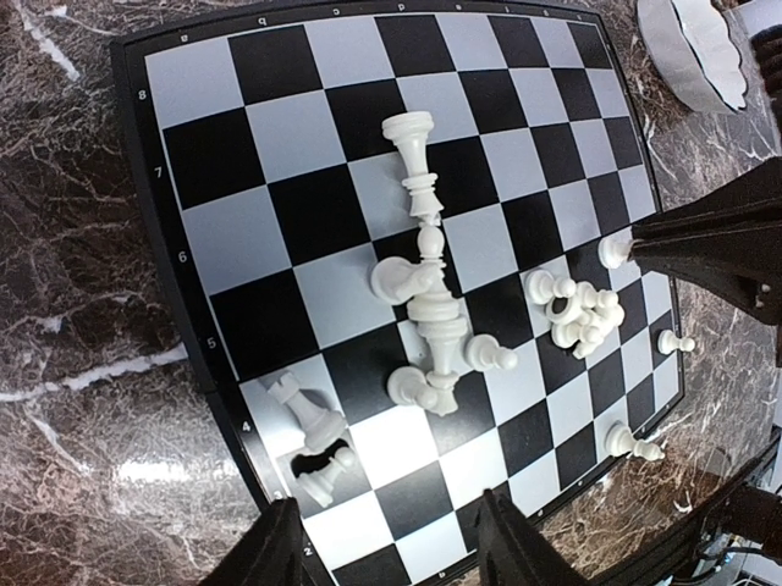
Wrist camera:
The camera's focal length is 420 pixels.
Question: how far away is the small cream pawn near <484, 354> from the camera in this shot
(in cm) Round it. Number only.
Answer: 17

Question: Camera-to-board range? (in cm) Round it. Number only.
Answer: 14

Question: What depth does the camera see the white scalloped bowl at? (in cm) Round it. Number only.
Answer: 21

